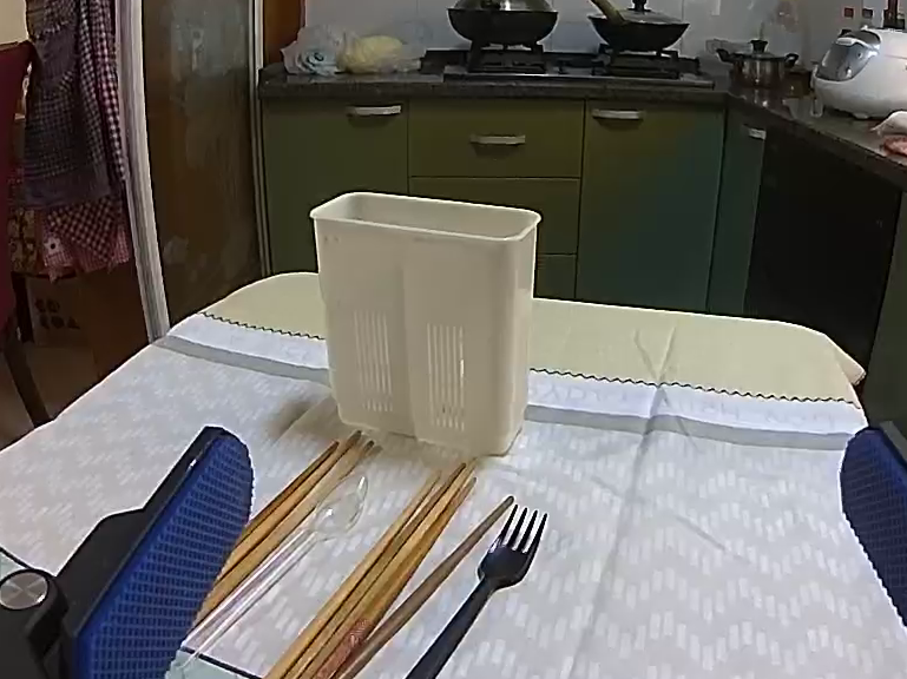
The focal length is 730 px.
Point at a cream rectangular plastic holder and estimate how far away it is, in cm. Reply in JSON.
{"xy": [422, 281], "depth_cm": 44.6}
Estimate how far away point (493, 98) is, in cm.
189.9
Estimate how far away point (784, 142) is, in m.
1.575
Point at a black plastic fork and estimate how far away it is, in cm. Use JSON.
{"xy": [500, 568], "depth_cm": 37.1}
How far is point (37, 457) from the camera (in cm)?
41.9
